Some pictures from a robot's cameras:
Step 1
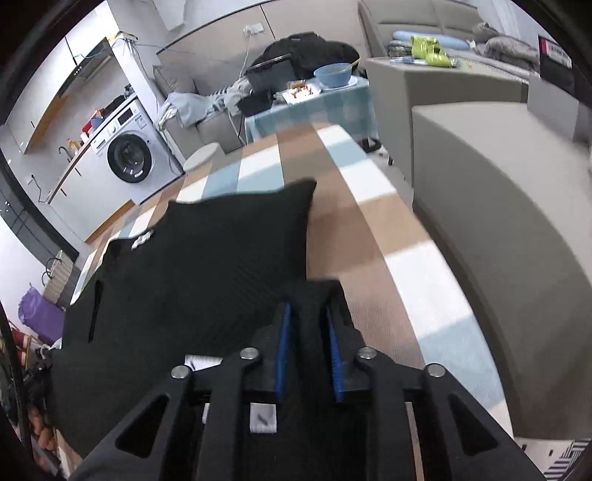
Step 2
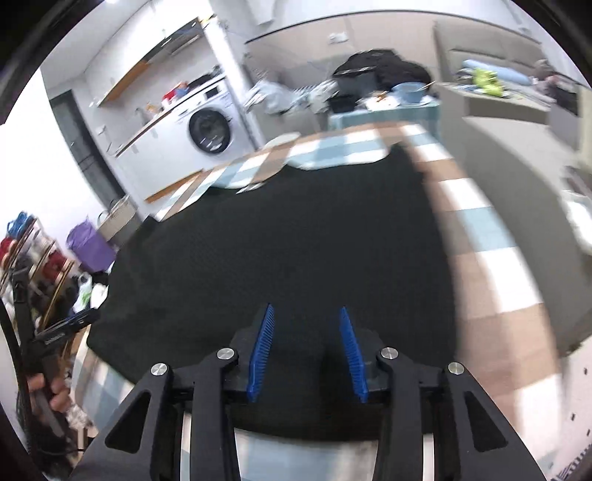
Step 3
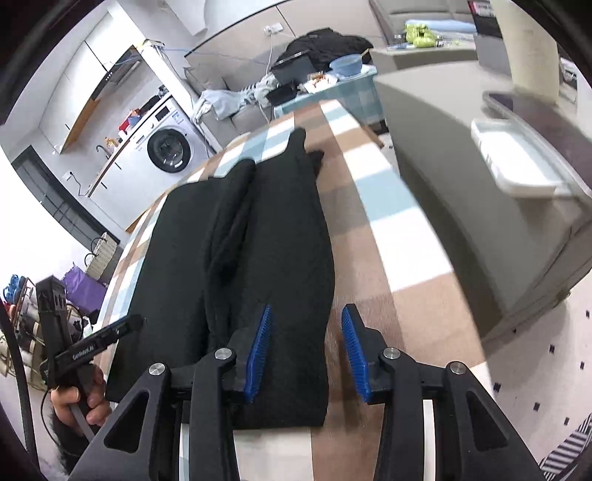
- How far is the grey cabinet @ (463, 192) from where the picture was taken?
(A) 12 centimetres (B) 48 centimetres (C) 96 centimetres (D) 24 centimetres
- (D)
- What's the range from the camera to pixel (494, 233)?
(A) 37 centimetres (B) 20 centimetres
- (B)
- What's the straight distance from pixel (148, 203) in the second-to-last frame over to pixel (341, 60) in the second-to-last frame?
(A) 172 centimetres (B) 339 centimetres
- (B)
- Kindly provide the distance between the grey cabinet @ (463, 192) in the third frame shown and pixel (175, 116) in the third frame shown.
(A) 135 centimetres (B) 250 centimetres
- (B)
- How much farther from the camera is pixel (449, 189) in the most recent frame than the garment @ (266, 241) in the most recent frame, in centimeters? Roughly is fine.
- 6 centimetres
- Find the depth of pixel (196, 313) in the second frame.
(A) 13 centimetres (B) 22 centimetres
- (B)
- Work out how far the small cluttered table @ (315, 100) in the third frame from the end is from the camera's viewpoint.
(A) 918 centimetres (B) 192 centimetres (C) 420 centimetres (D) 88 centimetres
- (D)
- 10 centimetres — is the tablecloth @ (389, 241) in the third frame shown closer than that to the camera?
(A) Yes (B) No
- (B)
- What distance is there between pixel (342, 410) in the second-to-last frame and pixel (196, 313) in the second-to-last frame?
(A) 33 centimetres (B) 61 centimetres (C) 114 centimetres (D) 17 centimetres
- (D)
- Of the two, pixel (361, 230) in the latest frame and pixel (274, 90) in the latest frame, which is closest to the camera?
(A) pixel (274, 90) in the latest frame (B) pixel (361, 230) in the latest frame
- (B)
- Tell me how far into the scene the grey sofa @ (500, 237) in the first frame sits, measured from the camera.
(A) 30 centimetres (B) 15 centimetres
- (B)
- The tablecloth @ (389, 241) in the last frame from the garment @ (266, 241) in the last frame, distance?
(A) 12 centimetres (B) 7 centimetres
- (A)
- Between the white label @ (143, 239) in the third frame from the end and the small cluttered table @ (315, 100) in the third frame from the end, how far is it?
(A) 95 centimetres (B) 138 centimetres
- (A)
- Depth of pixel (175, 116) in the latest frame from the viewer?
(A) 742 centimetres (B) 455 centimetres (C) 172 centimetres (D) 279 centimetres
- (C)
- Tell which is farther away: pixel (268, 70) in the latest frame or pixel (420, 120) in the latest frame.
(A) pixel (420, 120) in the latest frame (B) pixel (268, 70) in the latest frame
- (B)
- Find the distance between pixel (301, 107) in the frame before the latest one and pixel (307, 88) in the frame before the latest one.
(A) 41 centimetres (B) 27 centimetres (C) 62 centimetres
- (A)
